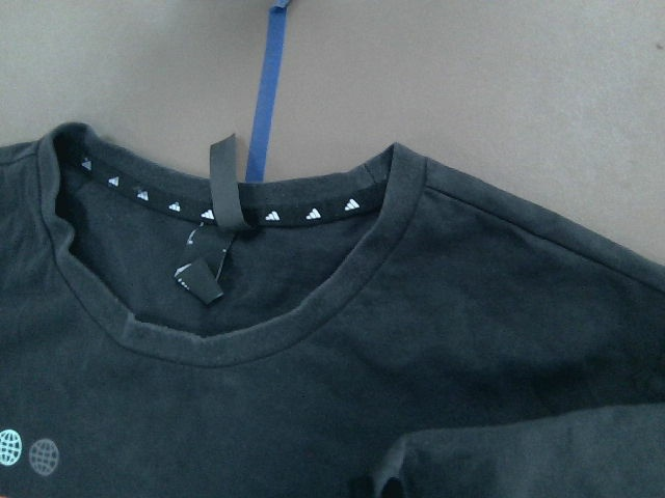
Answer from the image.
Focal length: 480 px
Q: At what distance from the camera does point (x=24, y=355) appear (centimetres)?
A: about 25.1 centimetres
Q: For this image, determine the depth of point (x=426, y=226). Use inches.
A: about 8.5 inches
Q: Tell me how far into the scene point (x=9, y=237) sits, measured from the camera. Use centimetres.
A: about 26.6 centimetres
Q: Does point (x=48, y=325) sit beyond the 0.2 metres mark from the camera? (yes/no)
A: yes
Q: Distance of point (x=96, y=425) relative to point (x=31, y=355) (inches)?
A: about 2.1 inches
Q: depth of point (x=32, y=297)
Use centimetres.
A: about 25.6 centimetres
